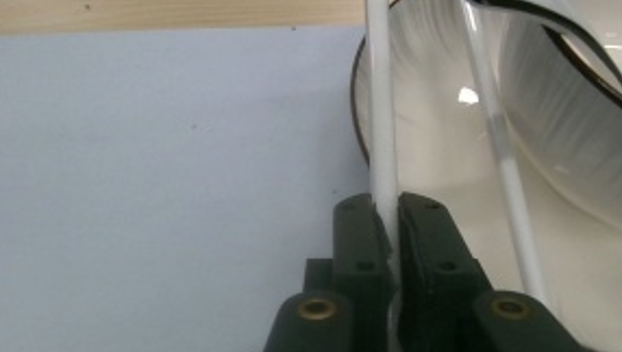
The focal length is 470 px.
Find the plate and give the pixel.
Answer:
(446, 85)

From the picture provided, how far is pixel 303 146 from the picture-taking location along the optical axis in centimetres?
18.4

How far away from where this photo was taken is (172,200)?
0.167m

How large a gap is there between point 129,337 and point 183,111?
3.58 inches

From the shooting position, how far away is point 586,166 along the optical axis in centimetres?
11.8

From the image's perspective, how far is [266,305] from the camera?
0.145m

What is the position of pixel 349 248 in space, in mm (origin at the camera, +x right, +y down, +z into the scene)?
(7, 13, 82)

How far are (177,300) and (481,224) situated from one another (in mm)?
105

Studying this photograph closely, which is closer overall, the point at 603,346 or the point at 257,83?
the point at 603,346

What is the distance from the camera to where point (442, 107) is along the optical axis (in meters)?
0.191

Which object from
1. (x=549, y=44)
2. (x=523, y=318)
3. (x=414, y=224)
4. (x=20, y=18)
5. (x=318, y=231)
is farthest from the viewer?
(x=20, y=18)

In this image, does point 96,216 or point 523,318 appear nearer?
point 523,318

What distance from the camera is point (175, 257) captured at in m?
0.154

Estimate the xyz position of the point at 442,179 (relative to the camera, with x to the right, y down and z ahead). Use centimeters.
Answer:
(4.9, 0.1, 17.2)

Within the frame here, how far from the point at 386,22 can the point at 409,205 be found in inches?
2.06

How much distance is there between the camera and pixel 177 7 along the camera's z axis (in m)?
0.271

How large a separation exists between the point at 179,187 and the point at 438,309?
0.396 feet

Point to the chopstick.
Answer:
(379, 96)

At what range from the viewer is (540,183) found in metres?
0.169
